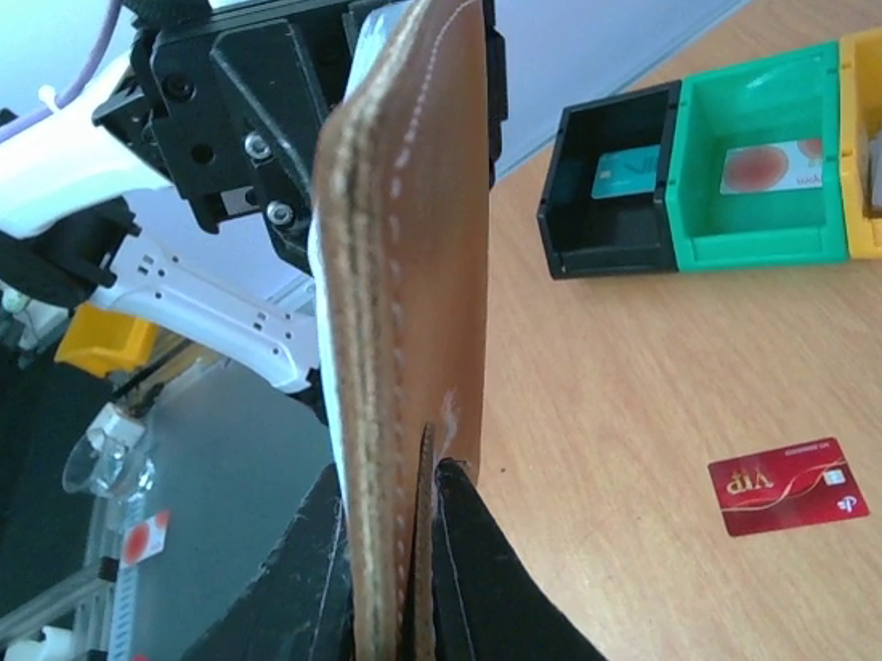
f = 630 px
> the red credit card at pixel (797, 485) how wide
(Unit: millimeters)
51mm
